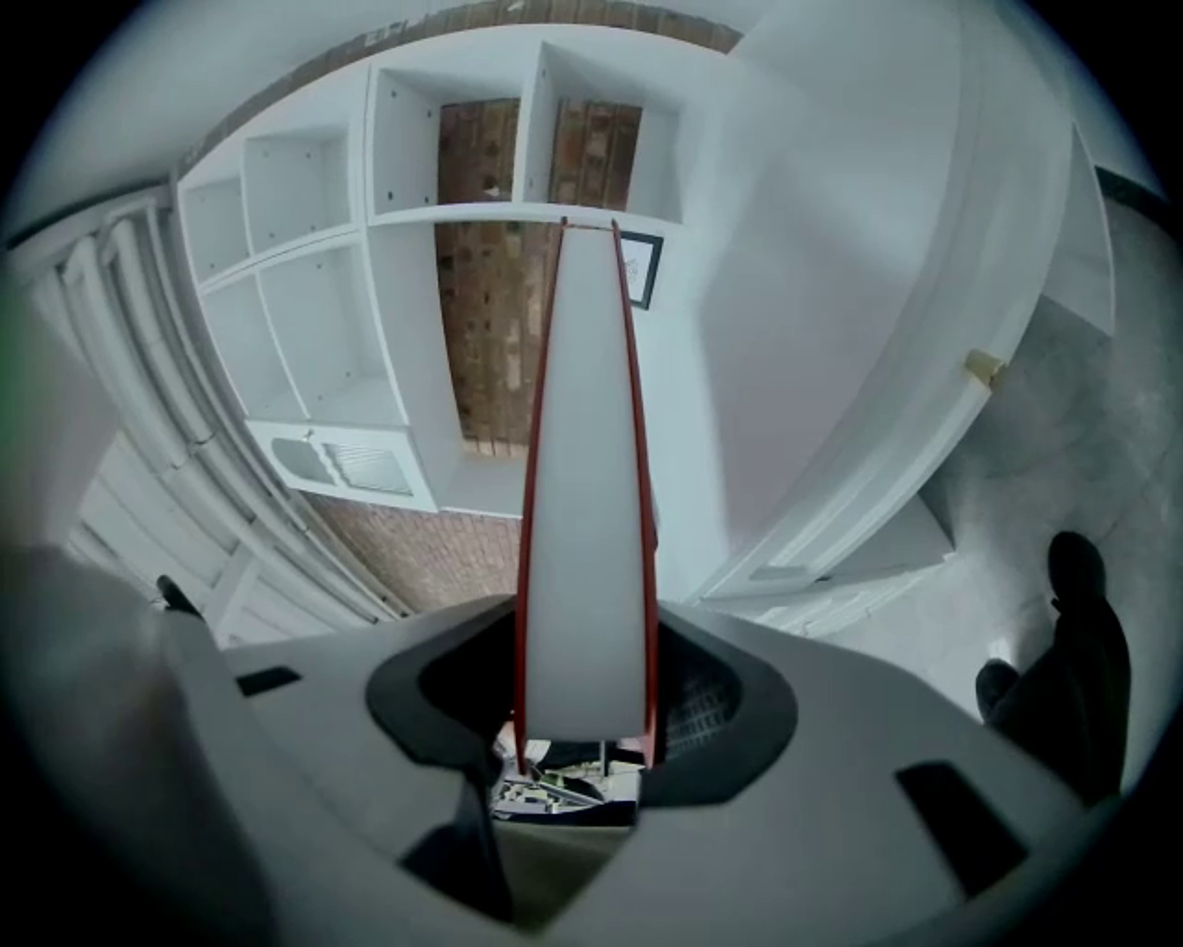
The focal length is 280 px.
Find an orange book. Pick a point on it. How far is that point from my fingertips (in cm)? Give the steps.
Where the fingertips would meet: at (570, 599), depth ≈ 10.7 cm
Orange book: at (586, 481), depth ≈ 10.3 cm
Ahead = object depth − fingertip depth = 10.3 − 10.7 = -0.4 cm
Right of the fingertips ≈ 0.7 cm
Down from the fingertips ≈ -4.8 cm
Straight-line distance = √(ahead² + right² + down²) = √((-0.4)² + 0.7² + (-4.8)²) = 4.9 cm
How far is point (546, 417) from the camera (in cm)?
10.9
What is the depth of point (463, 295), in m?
0.647
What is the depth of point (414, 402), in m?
0.580
